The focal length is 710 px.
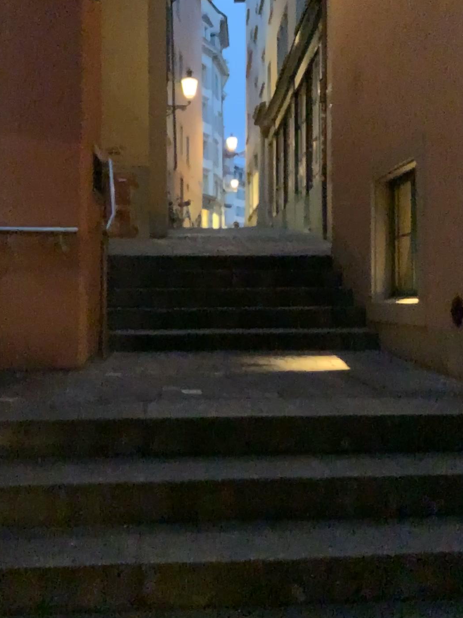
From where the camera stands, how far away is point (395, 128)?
4.83 metres

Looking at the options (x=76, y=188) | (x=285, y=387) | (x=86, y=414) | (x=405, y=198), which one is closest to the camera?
(x=86, y=414)

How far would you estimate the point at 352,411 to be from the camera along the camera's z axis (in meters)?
3.07

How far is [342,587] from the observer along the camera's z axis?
2343mm

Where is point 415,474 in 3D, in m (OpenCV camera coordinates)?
(0.70, 0.63, 2.78)

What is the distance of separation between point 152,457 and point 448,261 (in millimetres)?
2123

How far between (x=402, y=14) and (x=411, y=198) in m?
1.26

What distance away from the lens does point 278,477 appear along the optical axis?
8.82 feet

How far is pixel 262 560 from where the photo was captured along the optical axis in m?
2.35

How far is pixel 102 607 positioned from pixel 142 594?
4.9 inches

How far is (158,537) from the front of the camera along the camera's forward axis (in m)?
2.40

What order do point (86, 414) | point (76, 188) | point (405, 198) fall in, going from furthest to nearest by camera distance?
point (405, 198) > point (76, 188) > point (86, 414)

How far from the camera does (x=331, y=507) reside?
2697mm

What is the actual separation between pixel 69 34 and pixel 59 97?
40 centimetres

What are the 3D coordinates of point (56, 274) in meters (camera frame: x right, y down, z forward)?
(-1.05, -0.21, 4.23)

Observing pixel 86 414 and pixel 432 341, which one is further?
pixel 432 341

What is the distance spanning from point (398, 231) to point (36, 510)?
10.4 feet

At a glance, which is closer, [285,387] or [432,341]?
[285,387]

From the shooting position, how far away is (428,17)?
13.9 feet

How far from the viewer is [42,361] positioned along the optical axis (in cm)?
419

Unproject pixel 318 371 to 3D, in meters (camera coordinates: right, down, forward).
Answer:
(0.50, 0.35, 4.09)

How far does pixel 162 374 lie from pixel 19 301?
103cm
